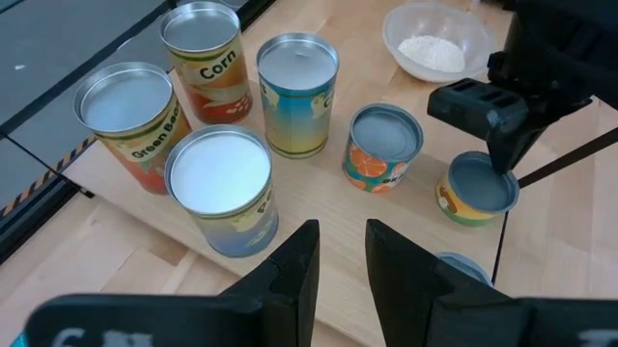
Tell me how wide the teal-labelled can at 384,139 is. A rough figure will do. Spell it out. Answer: fifty-eight millimetres
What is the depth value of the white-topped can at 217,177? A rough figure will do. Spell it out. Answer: two hundred millimetres
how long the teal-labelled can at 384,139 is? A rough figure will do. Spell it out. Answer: eighty-six millimetres
